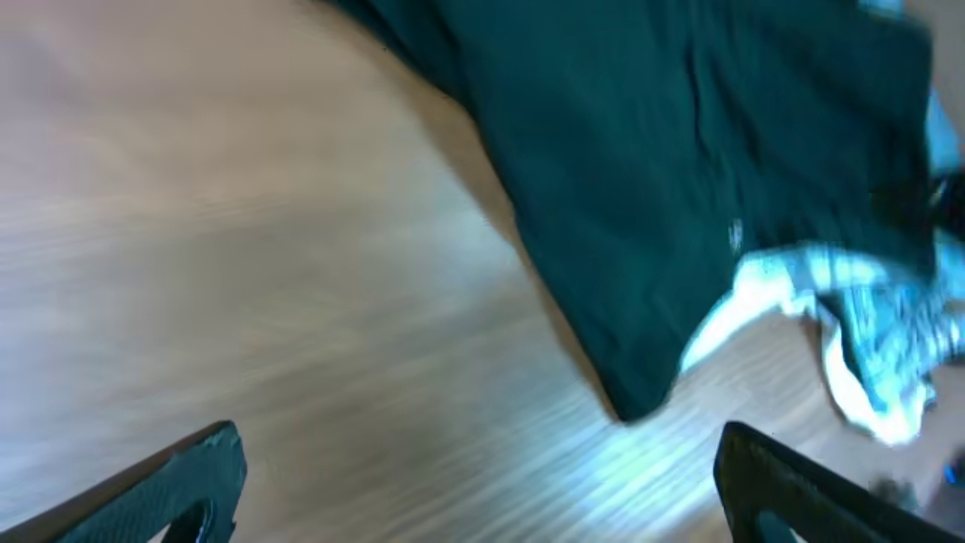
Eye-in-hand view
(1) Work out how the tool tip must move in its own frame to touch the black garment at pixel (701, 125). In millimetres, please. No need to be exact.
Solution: Right 166 millimetres, up 9 millimetres, forward 313 millimetres
